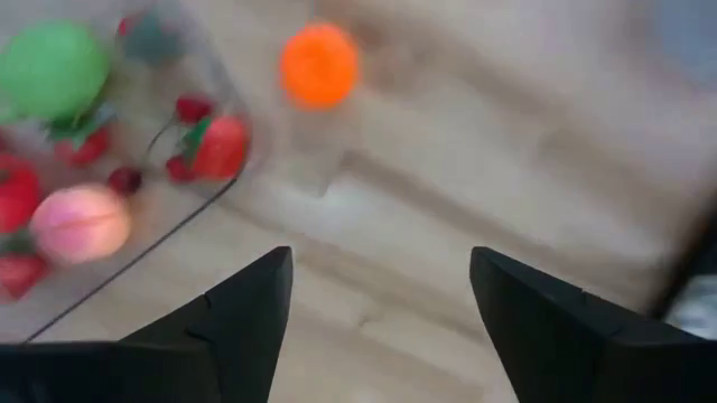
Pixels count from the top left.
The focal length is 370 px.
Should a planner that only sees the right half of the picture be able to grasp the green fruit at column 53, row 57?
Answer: no
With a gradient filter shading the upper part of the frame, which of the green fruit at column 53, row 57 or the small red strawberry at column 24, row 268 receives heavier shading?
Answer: the green fruit
